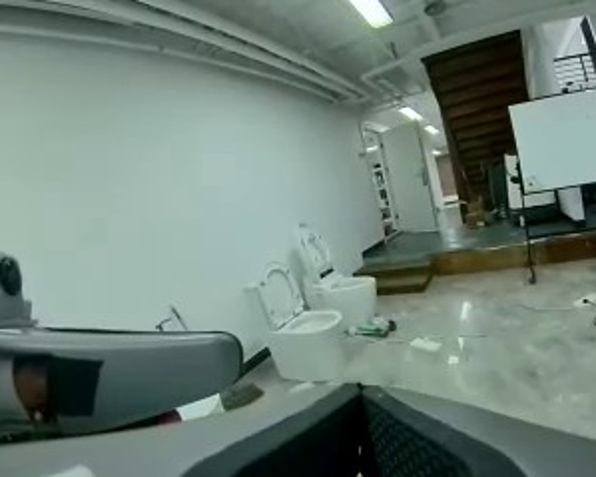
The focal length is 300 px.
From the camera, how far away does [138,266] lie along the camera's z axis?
1.79 metres

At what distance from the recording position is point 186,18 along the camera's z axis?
5.927ft

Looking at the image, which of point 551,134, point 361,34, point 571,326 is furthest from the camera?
point 361,34

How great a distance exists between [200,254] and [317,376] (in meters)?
1.15

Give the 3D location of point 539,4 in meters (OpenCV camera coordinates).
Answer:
(2.358, -2.493, 2.020)

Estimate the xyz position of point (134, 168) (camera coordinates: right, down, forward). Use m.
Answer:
(-1.033, -0.428, 1.832)

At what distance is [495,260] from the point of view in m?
2.77

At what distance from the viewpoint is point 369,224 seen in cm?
433.9

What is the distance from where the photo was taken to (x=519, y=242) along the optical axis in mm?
2638

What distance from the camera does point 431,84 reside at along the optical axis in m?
3.56

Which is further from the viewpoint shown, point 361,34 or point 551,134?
point 361,34

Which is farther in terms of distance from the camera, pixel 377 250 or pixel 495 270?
pixel 377 250

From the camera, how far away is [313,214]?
3.28 meters

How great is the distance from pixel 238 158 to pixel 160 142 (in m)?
0.70

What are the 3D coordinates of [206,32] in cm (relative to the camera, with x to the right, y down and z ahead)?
(-70.8, -144.8, 194.5)

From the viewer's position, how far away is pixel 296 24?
2499 millimetres

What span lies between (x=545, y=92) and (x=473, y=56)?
99.0 cm

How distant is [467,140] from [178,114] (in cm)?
421.0

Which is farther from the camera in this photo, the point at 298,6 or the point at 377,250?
the point at 377,250

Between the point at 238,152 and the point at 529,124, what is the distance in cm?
260.0

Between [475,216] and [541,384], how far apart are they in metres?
3.41

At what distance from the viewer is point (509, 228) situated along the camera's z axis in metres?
3.28

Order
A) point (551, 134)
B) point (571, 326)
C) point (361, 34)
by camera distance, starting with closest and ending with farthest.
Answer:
1. point (571, 326)
2. point (551, 134)
3. point (361, 34)
